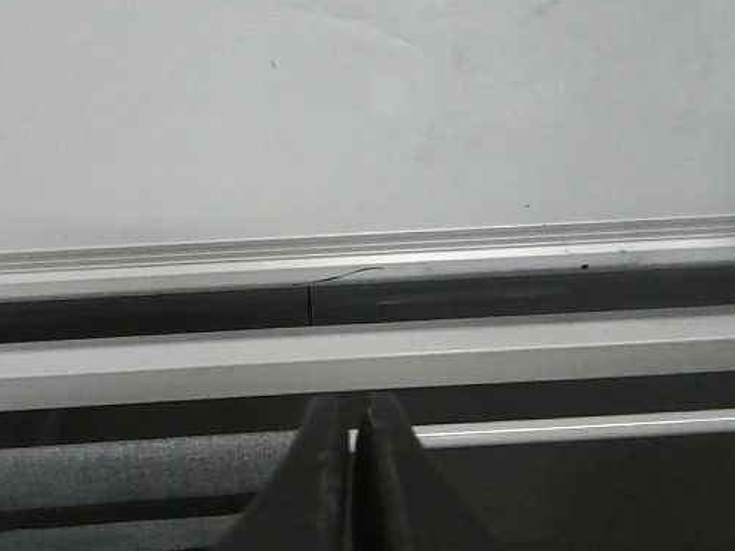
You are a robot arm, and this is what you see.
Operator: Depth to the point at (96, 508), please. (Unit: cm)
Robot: ~33.7 cm.
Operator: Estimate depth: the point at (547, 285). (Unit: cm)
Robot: ~27.7 cm.
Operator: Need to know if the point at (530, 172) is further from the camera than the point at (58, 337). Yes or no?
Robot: No.
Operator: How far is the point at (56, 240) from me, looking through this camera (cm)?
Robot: ~25.1 cm.
